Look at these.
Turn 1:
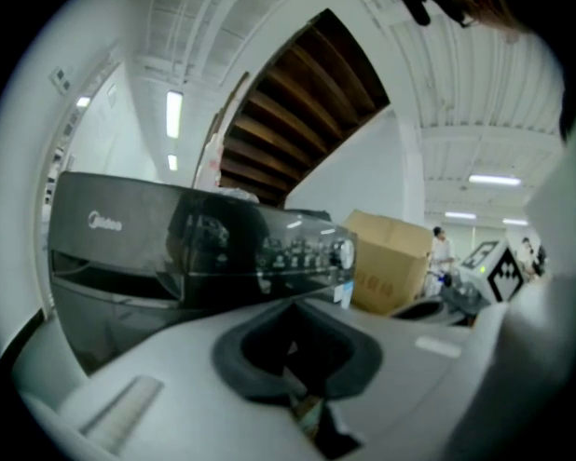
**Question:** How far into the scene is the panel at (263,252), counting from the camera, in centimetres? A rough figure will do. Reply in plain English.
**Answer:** 18 cm or so.

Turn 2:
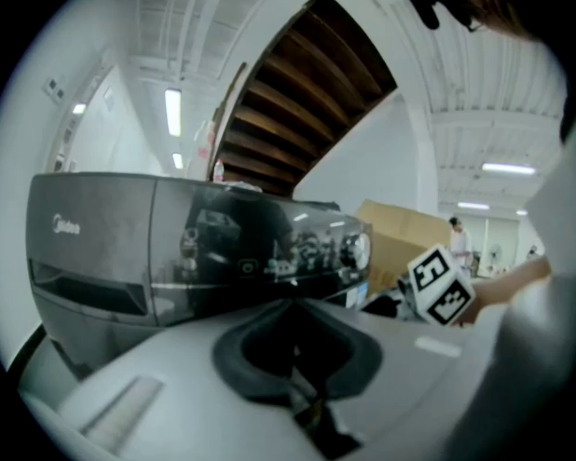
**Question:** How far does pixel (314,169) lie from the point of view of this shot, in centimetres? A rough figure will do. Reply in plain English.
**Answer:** Roughly 194 cm from the viewpoint.

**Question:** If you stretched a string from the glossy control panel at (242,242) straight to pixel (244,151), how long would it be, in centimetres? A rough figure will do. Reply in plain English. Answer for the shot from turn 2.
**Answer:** My estimate is 171 cm.

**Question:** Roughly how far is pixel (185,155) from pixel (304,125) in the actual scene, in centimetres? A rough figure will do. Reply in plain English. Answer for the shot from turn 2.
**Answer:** My estimate is 324 cm.

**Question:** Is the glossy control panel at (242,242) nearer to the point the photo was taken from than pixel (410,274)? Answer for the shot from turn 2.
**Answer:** Yes.

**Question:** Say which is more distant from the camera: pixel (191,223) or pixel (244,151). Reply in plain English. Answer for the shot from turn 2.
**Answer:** Pixel (244,151) is more distant.

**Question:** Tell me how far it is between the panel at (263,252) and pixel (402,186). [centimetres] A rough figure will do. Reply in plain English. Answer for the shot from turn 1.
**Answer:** Around 162 cm, point to point.

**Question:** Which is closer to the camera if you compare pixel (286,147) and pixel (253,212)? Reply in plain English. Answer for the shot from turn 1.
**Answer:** It looks like pixel (253,212) is nearer.

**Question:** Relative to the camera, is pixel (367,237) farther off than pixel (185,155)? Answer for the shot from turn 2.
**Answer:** No.

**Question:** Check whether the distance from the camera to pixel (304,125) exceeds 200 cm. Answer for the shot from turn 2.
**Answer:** No.

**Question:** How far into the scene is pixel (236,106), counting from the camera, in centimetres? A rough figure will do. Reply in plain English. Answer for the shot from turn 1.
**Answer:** It's 100 cm away.

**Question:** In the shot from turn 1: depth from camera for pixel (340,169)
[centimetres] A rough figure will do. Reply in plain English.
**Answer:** Roughly 167 cm.

